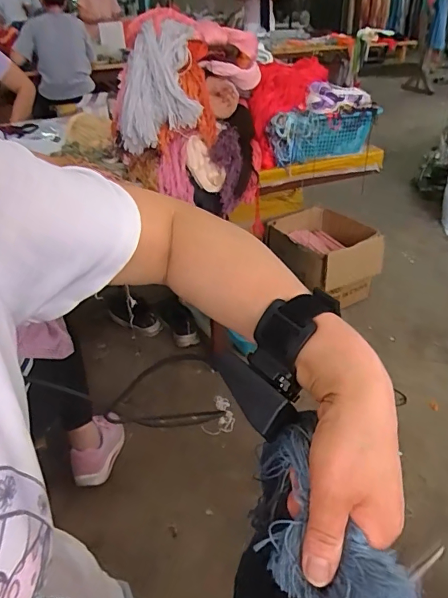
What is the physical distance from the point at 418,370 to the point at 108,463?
1002mm

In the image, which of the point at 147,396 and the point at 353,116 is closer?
the point at 353,116

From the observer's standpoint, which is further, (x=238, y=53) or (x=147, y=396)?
(x=147, y=396)

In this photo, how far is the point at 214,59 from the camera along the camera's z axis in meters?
1.074

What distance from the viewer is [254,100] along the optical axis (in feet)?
3.717

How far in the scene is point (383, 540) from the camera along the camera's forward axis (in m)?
0.238

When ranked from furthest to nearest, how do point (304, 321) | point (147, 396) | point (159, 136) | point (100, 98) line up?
point (100, 98)
point (147, 396)
point (159, 136)
point (304, 321)

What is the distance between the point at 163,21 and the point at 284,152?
0.419 metres

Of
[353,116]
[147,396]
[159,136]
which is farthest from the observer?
[147,396]

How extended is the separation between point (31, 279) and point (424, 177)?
2774mm

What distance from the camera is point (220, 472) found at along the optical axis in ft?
3.804

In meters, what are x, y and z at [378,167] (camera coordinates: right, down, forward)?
(0.436, -0.370, 1.232)

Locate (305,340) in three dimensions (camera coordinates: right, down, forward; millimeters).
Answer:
(52, 27, 277)

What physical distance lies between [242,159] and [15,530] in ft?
3.112

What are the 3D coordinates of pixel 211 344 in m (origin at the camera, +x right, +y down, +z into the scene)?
(-0.046, 0.163, 1.554)

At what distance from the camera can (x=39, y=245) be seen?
25.8 centimetres

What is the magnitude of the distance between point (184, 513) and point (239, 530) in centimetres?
14.4

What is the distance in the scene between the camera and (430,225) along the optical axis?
7.304 feet

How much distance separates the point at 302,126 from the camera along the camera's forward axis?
110.3 cm

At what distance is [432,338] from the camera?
154.3 centimetres

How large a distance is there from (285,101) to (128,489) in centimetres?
108.1

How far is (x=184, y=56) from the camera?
3.272 ft

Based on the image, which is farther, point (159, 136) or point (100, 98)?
point (100, 98)
